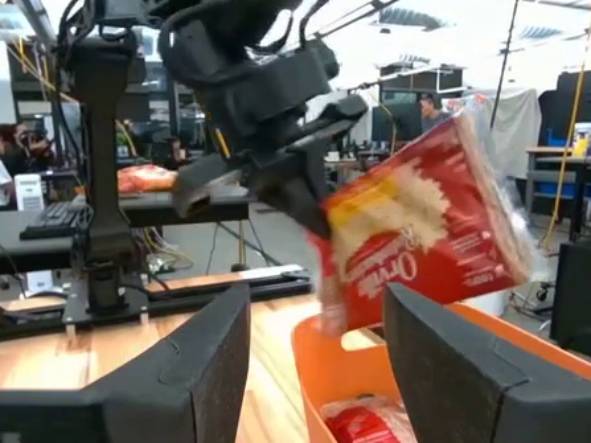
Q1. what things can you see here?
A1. there's a black robot arm, red packets, an orange bin, a wooden tabletop, a keyboard and some desks.

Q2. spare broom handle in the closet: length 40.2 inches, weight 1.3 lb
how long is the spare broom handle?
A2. the spare broom handle is 40.2 inches long.

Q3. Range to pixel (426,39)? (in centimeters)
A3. 529.4 centimeters

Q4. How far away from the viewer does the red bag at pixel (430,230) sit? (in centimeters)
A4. 28.6 centimeters

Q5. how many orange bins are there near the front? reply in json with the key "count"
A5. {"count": 1}

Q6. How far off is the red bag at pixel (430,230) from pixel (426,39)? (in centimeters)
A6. 569.4 centimeters

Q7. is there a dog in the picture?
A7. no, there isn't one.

